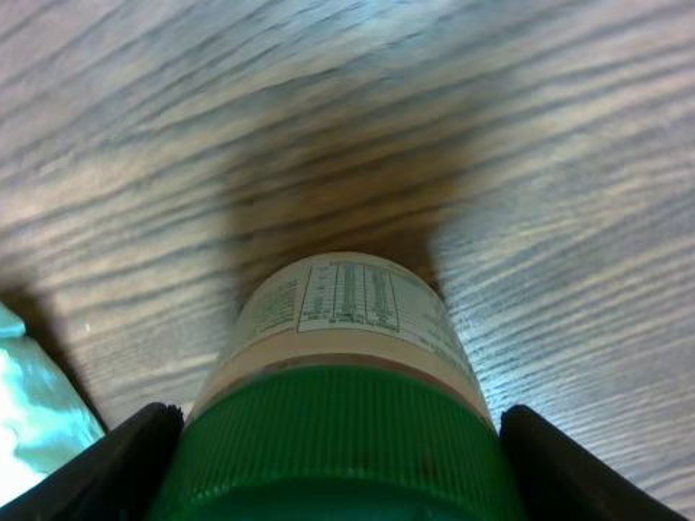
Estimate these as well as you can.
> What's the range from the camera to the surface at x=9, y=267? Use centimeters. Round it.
Around 14 centimeters.
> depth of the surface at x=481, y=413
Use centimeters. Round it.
Looks like 8 centimeters.
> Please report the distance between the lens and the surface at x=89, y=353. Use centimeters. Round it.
The camera is 15 centimeters from the surface at x=89, y=353.
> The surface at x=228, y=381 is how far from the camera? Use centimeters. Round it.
The depth is 8 centimeters.
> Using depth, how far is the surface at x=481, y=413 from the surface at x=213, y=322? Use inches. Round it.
I'd say 4 inches.
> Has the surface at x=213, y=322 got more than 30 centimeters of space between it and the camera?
No.
